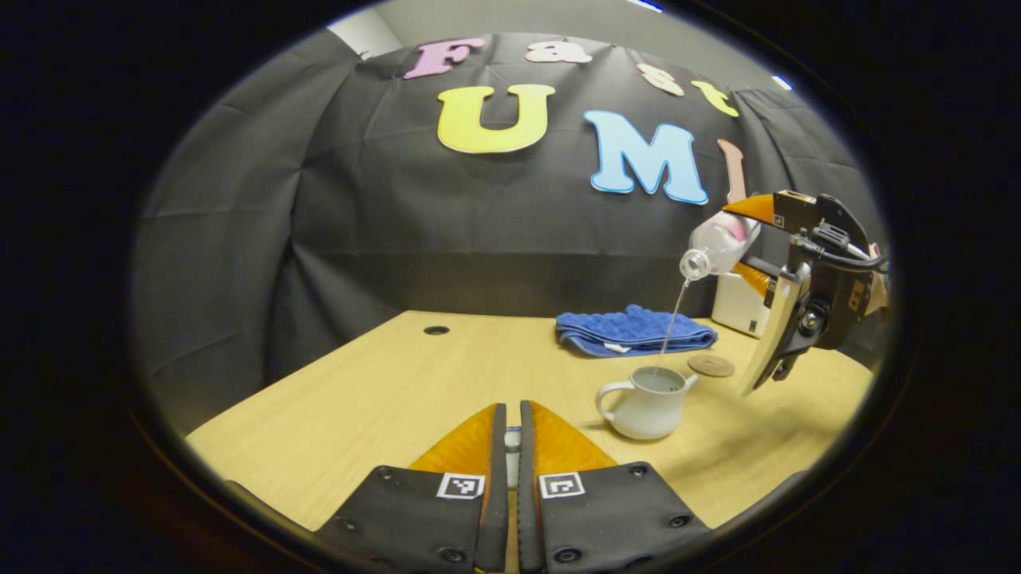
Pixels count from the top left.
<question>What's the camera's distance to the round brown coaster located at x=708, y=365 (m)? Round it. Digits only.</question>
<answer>0.33</answer>
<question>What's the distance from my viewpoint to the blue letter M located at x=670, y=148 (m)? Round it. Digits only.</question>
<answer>0.54</answer>
